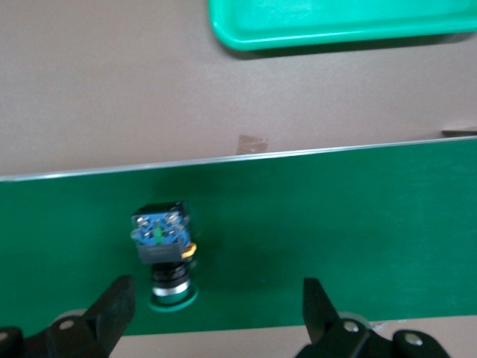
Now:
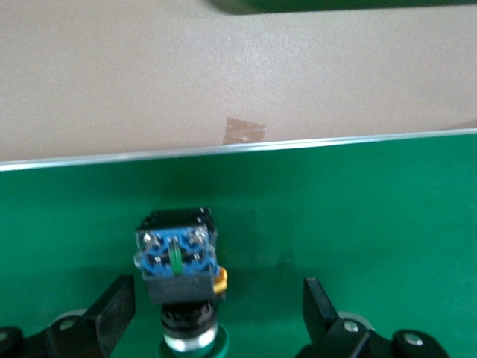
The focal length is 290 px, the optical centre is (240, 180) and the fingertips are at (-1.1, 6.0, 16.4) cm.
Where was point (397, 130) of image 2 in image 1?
[372, 141]
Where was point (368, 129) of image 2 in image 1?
[348, 141]
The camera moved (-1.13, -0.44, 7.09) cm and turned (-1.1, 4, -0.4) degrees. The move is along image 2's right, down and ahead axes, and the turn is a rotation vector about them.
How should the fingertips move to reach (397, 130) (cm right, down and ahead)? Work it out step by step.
Match in image 1: (372, 141)
Lens distortion: small
With the camera's turn undone = (372, 141) rotated by (1.1, -4, 0.4) degrees = (349, 137)
Disparity in x = 349 − 397 = -48 px
Pixels from centre = 349 − 240 = 109 px
Depth = (focal length × move right − pixels from centre × move ahead) ÷ disparity = (290 × (-1.13) − 109 × 7.09) ÷ (-48) = (-327.7 − 772.81) ÷ (-48) = -1100.51 ÷ (-48) = 22.9 cm
Right of the camera ≈ 12.6 cm
Down from the camera ≈ -4.0 cm
Offset = (right, down, depth) − fingertips = (12.6, -4.0, 22.9) − (-1.1, 6.0, 16.4) = (13.7, -10.0, 6.5) cm
Between the fingers? no
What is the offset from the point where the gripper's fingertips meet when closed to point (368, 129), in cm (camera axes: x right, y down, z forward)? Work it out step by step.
Match in image 1: (348, 141)
Lens distortion: small
With the camera's turn undone = (348, 141) rotated by (1.1, -4, 0.4) degrees = (326, 137)
Disparity in x = 326 − 368 = -42 px
Pixels from centre = 326 − 240 = 86 px
Depth = (focal length × move right − pixels from centre × move ahead) ÷ disparity = (290 × (-1.13) − 86 × 7.09) ÷ (-42) = (-327.7 − 609.74) ÷ (-42) = -937.44 ÷ (-42) = 22.3 cm
Right of the camera = (x − centre x) × depth ÷ focal length = (368 − 240) × 22.3 ÷ 290 = 9.8 cm
Down from the camera = (y − centre y) × depth ÷ focal length = (129 − 180) × 22.3 ÷ 290 = -3.9 cm
Offset = (right, down, depth) − fingertips = (9.8, -3.9, 22.3) − (-1.1, 6.0, 16.4) = (10.9, -9.9, 5.9) cm
Between the fingers? no
